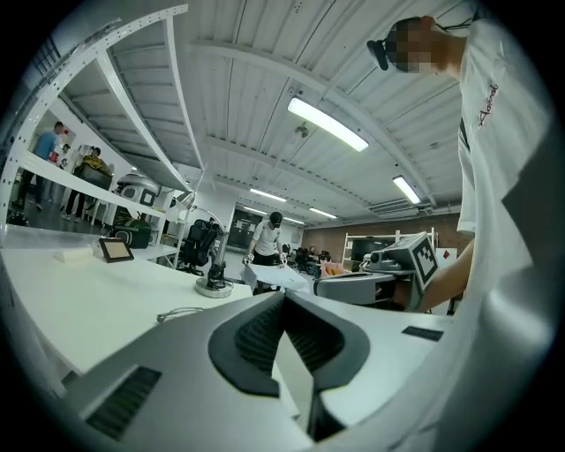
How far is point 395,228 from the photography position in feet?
12.341

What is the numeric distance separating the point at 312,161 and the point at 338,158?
56.8cm

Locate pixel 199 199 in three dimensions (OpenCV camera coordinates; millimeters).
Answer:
(-2961, -854, 4406)

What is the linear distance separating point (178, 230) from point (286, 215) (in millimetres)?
3919

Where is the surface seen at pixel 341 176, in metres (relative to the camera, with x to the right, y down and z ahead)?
(1.477, -1.160, 3.010)

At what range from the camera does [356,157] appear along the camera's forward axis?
2263mm

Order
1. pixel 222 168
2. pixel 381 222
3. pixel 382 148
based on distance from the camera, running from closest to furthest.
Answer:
pixel 382 148 < pixel 222 168 < pixel 381 222

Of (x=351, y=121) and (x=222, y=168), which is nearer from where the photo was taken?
(x=351, y=121)

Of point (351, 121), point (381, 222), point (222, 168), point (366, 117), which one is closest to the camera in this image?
point (366, 117)

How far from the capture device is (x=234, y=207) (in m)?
4.752

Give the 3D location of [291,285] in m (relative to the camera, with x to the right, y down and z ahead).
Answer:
(0.118, 0.684, 1.377)

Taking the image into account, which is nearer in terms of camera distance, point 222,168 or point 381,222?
point 222,168

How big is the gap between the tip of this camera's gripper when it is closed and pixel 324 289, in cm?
6.1

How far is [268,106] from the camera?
1.612 meters

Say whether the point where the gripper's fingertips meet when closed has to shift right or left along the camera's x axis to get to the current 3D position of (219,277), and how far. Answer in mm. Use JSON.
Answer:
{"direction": "left", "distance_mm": 241}

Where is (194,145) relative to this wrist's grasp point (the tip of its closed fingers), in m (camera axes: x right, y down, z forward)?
(-0.983, -0.938, 1.116)

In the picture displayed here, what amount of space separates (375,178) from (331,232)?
10.189ft

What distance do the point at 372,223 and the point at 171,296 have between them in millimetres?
5663

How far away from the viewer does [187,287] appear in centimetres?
41.7

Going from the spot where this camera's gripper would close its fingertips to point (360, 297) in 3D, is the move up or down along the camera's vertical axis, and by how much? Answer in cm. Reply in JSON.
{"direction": "down", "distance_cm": 3.5}

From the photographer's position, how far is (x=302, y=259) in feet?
15.010

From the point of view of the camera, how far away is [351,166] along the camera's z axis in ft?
8.376

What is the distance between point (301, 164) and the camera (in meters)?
2.945

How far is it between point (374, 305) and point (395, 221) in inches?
212.62

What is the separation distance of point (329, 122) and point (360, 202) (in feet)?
10.600

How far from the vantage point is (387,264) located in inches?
6.36

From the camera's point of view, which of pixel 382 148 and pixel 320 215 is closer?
pixel 382 148
